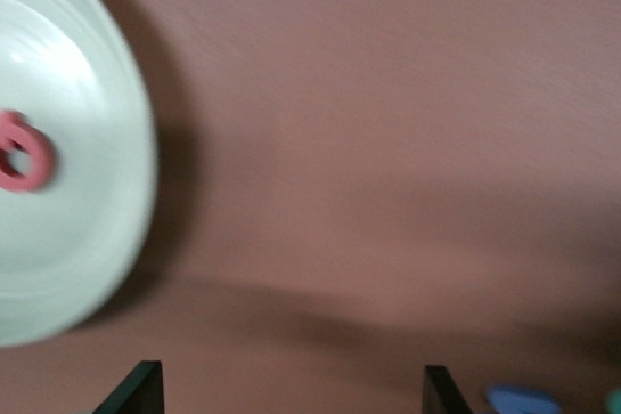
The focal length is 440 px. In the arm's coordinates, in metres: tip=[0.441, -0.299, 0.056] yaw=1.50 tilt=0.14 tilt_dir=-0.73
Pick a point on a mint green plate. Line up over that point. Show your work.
Mint green plate: at (42, 254)
Where the gripper would land: (311, 316)
Offset right in the image ≈ -0.137 m
Offset up in the image ≈ 0.034 m
Image right, in the arm's axes = (cos(yaw), sin(yaw)) = (cos(1.50), sin(1.50)) = (0.071, 0.997)
Image up, in the arm's axes = (-sin(yaw), cos(yaw)) = (-0.997, 0.071)
Move = offset right × image right + offset up × image up = -0.137 × (0.071, 0.997) + 0.034 × (-0.997, 0.071) = (-0.044, -0.134) m
Goal = tip + move = (0.441, -0.299) + (-0.044, -0.134) = (0.397, -0.433) m
Length of the move = √((-0.044)² + (-0.134)²) = 0.141 m
Already lined up (within 0.02 m)? 0.141 ≥ 0.02, so no
